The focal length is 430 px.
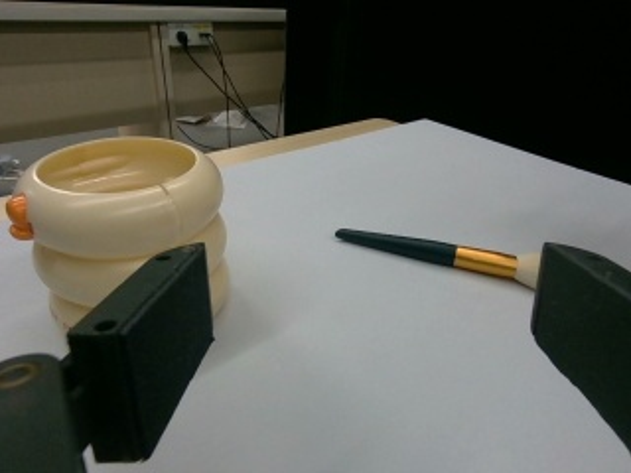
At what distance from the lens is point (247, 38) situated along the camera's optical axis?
5.388ft

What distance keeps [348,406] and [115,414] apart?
0.18 meters

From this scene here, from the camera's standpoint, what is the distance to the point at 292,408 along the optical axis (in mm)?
222

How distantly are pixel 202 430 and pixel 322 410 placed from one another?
6.0cm

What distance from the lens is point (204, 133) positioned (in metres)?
1.63

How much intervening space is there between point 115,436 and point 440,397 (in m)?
0.20

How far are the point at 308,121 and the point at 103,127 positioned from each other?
746 mm

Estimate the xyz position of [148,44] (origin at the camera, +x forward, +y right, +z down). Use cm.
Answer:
(148.6, -56.6, -65.6)

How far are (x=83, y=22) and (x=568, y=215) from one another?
4.962 feet

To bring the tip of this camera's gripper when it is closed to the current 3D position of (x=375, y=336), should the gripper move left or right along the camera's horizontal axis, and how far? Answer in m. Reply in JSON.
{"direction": "right", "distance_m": 0.022}

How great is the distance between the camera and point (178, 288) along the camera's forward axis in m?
0.08

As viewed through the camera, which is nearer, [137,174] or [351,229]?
[137,174]

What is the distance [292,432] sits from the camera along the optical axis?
0.21 meters

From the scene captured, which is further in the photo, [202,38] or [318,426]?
[202,38]

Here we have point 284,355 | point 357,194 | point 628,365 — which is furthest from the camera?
point 357,194

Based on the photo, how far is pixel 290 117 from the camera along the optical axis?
57.82 inches

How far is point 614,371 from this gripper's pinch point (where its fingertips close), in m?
0.06

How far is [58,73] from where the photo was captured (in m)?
1.42

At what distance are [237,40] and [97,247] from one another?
1.61m

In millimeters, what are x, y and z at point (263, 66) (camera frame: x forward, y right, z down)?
(1728, -207, -684)

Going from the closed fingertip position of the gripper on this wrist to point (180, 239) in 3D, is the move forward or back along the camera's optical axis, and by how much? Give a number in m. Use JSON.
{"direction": "forward", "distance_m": 0.109}

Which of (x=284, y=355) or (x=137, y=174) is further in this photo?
(x=137, y=174)

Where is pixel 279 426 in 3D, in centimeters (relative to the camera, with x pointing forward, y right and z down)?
(21.3, -1.8, 9.4)

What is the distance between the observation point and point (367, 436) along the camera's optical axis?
210 mm

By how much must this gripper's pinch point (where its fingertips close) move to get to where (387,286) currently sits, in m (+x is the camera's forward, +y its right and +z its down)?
(0.203, 0.038, 0.030)

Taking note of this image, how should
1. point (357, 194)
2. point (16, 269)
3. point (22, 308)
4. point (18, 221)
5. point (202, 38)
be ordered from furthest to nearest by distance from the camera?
point (202, 38) > point (357, 194) > point (16, 269) > point (22, 308) > point (18, 221)

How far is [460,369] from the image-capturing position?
0.821 feet
